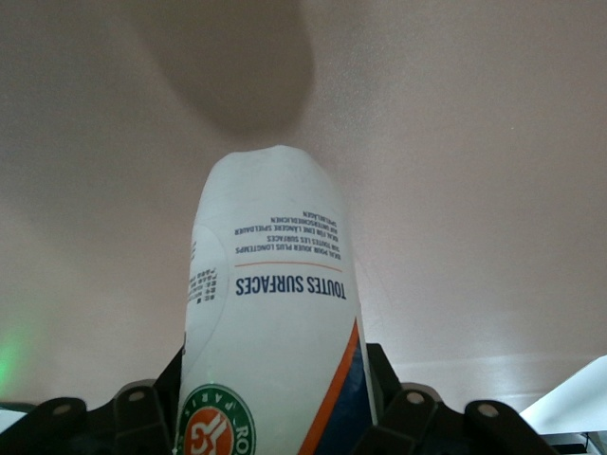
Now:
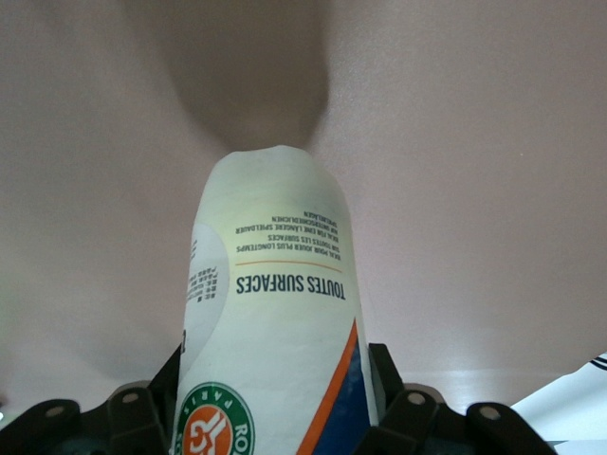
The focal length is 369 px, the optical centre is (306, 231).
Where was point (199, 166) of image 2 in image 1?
[202, 168]
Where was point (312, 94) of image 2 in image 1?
[299, 89]
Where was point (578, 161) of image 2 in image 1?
[576, 130]
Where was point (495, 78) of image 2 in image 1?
[476, 54]
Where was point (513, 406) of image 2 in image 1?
[552, 392]
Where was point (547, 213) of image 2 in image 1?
[553, 187]
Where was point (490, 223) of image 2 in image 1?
[495, 201]
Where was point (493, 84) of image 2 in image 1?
[475, 61]
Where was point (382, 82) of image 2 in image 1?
[365, 71]
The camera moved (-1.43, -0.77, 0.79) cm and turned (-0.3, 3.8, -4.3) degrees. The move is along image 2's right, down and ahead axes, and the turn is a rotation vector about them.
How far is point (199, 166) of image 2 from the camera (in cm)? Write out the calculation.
Match in image 1: (202, 168)
Lens distortion: small
Without the rotation = (202, 168) rotated by (0.3, -3.8, 4.3) degrees = (180, 156)
Parallax in x = 180 - 199 = -19 px
Pixels from centre = 180 - 306 = -126 px
Depth = (focal length × move right - pixels from centre × move ahead) / parallax = (369 × (-1.43) - (-126) × 0.79) / (-19) = (-527.67 - (-99.54)) / (-19) = -428.13 / (-19) = 22.5 cm
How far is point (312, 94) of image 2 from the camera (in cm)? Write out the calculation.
Match in image 1: (299, 89)
Lens distortion: small
Without the rotation = (299, 89) rotated by (0.3, -3.8, 4.3) degrees = (285, 85)
Parallax in x = 285 - 312 = -27 px
Pixels from centre = 285 - 306 = -21 px
Depth = (focal length × move right - pixels from centre × move ahead) / parallax = (369 × (-1.43) - (-21) × 0.79) / (-27) = (-527.67 - (-16.59)) / (-27) = -511.08 / (-27) = 18.9 cm
